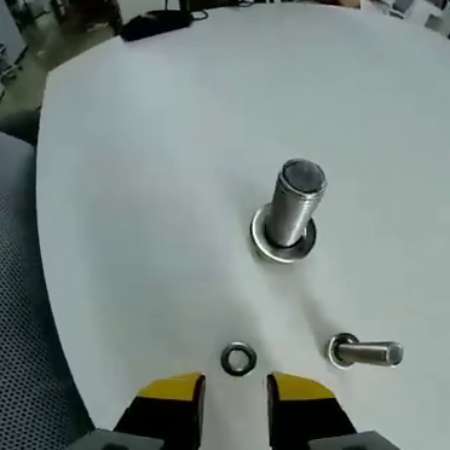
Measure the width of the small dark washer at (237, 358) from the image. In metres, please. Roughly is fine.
0.02 metres

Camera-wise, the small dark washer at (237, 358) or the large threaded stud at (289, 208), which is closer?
the large threaded stud

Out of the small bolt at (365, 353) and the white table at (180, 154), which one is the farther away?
the white table

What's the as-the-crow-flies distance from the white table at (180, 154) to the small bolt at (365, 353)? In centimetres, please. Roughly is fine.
18 centimetres

